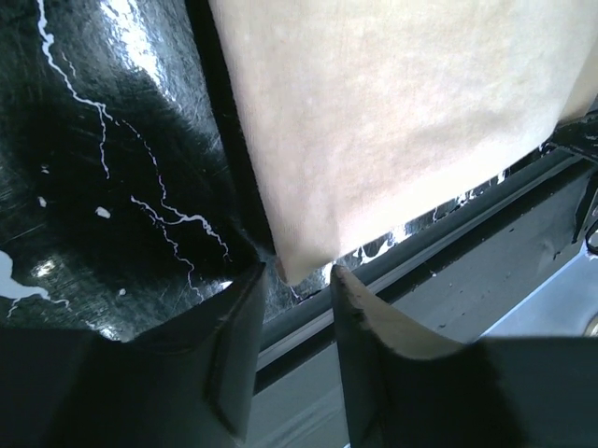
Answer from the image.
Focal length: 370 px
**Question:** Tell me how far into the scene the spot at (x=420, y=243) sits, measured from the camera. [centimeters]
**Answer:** approx. 21.7 centimeters

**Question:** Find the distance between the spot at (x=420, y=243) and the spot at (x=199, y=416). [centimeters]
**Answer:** approx. 17.7 centimeters

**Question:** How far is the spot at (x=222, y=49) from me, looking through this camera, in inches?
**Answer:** approx. 4.1 inches

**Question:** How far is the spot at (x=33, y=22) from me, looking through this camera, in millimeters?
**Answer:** approx. 81 millimeters

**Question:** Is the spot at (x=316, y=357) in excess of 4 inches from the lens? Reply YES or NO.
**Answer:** YES

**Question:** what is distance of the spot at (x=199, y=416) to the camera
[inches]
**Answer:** approx. 2.6 inches

